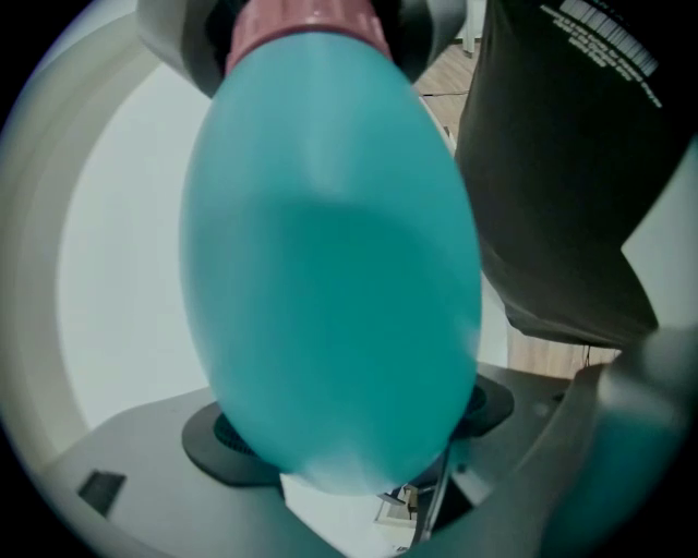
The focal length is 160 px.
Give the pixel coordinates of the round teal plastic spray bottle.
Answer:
(326, 273)

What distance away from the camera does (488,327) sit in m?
0.29
